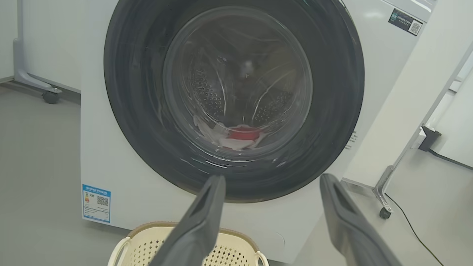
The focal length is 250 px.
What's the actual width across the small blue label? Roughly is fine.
3 inches
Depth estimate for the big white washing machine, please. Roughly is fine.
19 inches
